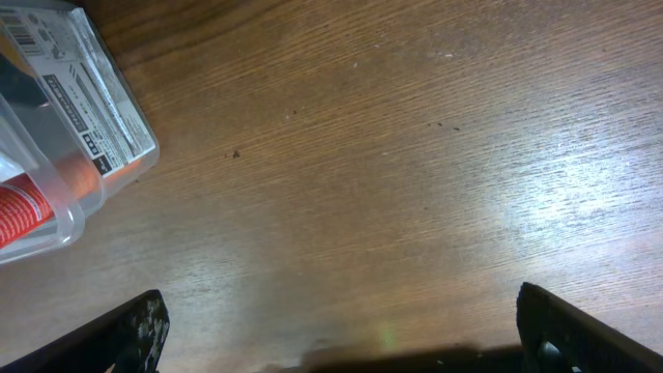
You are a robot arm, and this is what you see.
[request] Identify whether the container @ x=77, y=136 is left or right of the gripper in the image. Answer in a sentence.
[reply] Aligning the TCP with the container @ x=77, y=136 requires a shift to the left.
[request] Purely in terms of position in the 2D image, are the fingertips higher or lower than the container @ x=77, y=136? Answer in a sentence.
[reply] The fingertips are lower in the 2D image.
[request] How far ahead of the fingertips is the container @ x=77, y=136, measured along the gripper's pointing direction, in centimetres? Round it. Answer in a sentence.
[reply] Ignoring sideways offset, the container @ x=77, y=136 is ahead of the fingertips along the gripper's axis by 10 centimetres.
